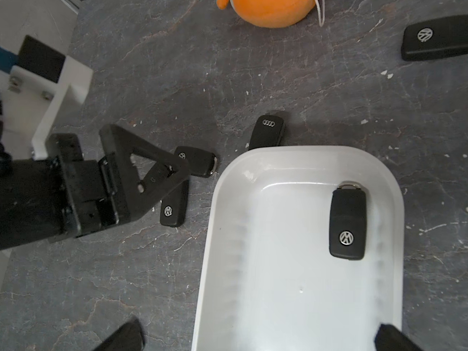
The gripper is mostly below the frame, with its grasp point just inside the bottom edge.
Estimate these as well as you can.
* **the black car key at (347, 209) lateral offset relative to the gripper:** 8 centimeters right
* **the black car key at (347, 209) along-axis offset from the jaw tips:** 14 centimeters
